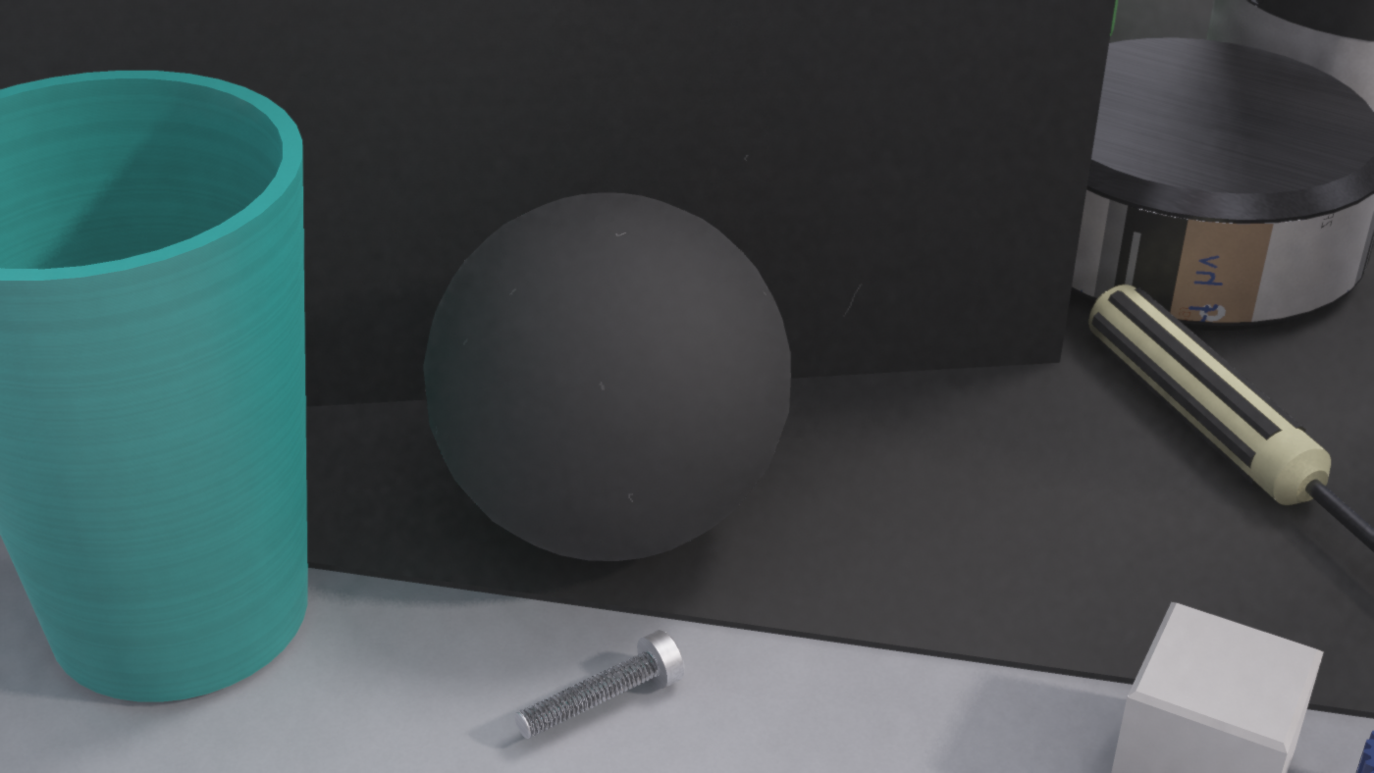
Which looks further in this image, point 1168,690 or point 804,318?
point 804,318

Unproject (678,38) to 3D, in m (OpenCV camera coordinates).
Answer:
(-0.002, -0.065, 0.339)

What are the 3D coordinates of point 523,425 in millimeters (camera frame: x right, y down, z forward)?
(-27, 6, 301)

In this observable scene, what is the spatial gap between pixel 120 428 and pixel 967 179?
176 mm

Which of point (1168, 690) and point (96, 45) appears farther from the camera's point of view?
point (96, 45)

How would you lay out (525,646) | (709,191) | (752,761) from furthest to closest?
(709,191) > (525,646) > (752,761)

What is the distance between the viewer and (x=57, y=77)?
0.299m

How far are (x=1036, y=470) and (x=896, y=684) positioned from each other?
0.067 m

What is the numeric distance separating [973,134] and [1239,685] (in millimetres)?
126

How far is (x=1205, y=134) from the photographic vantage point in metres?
0.405

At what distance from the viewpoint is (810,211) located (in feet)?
1.196

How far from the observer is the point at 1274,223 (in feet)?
1.258

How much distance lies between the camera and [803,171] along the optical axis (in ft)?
1.177

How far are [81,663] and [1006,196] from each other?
7.77 inches

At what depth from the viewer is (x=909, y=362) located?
0.389 metres

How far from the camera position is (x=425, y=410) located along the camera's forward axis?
0.378 m

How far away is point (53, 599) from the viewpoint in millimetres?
297

